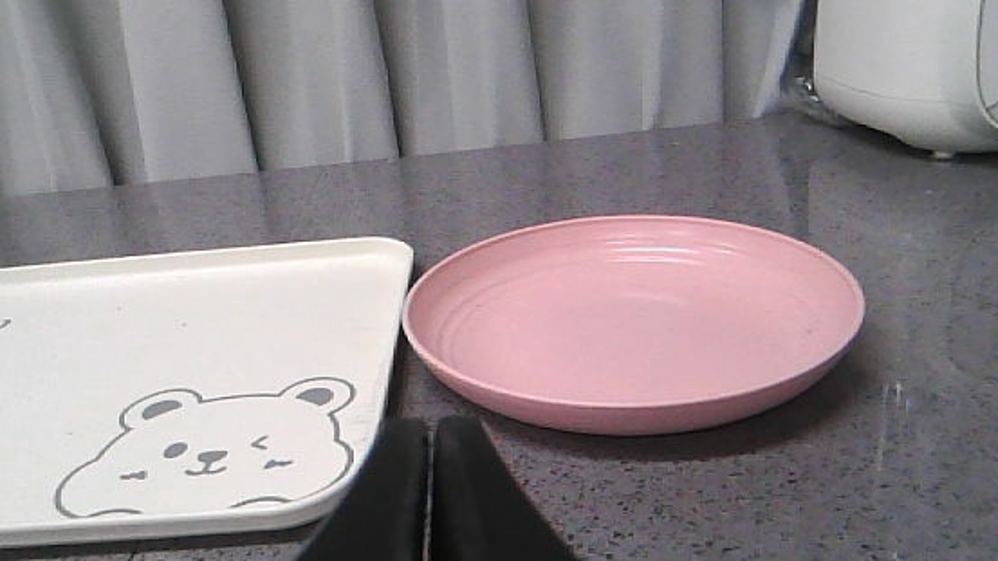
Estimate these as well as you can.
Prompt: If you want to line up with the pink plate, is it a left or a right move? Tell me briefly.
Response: Right, as far as I can tell.

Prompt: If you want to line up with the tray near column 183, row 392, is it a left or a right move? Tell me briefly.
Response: Left, as far as I can tell.

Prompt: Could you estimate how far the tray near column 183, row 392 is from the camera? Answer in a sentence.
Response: It's 16.4 inches away.

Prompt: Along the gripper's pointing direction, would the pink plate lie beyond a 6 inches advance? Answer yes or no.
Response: Yes

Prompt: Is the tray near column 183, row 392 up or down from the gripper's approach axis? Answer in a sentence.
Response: Go down.

